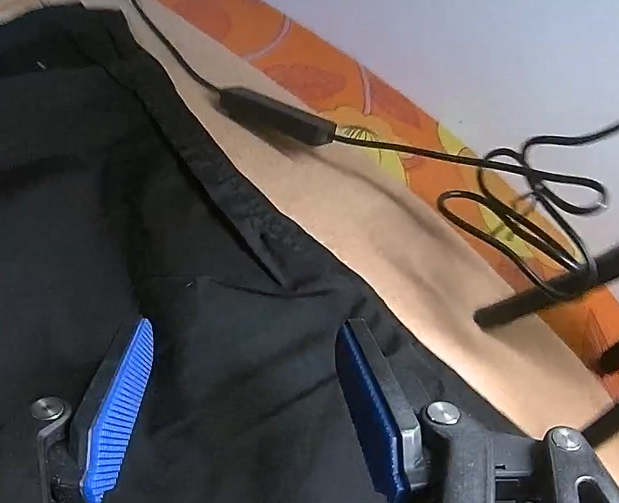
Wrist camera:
### Would the spot at pixel (106, 70) be farther from the viewpoint than the spot at pixel (62, 153)? (Y/N)
Y

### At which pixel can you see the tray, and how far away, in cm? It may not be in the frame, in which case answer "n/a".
n/a

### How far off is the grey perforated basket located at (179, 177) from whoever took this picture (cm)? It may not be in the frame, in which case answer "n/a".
n/a

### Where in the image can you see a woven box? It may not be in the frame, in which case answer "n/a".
n/a

